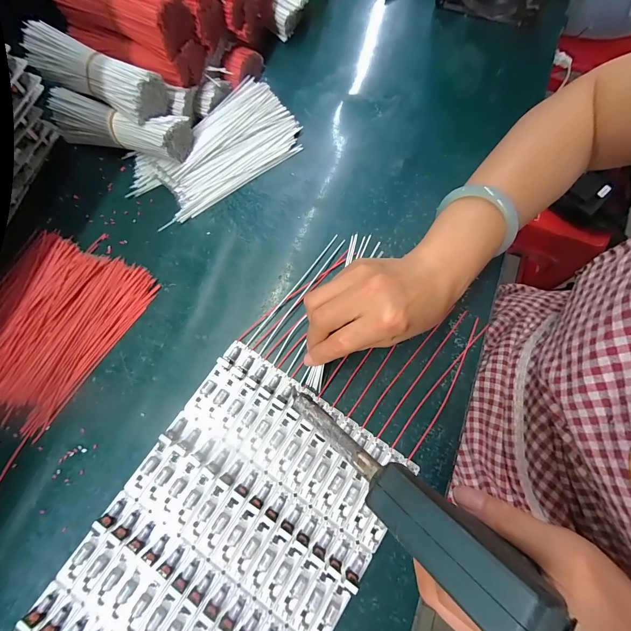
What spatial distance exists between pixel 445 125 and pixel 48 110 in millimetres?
421

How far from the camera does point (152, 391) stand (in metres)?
0.28

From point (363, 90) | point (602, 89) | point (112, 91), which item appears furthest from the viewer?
point (363, 90)

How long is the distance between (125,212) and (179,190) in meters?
0.06

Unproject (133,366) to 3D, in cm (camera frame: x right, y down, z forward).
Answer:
(-16.5, 4.6, 28.4)

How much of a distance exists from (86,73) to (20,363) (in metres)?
0.28

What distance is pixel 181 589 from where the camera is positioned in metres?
0.23

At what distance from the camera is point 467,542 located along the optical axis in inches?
5.41

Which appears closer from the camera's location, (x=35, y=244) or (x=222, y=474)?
(x=222, y=474)

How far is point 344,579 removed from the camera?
23.4 centimetres

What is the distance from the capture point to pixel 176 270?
1.015ft

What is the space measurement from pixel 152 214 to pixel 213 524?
0.29 meters

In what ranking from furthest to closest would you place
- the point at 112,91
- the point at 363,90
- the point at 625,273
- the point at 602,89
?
the point at 363,90, the point at 112,91, the point at 602,89, the point at 625,273

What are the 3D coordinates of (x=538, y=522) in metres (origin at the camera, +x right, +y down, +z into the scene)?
(0.125, 0.116, 0.176)

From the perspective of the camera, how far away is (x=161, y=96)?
0.30 meters

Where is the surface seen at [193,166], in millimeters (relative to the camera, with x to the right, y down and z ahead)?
(-126, -154, 324)

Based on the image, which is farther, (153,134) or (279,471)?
(153,134)

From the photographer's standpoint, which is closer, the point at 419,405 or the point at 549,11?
the point at 419,405

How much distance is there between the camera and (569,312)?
0.827 ft

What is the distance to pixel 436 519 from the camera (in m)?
0.15

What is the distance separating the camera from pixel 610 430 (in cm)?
19.0

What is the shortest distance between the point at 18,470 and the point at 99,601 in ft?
0.40

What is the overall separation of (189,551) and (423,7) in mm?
629
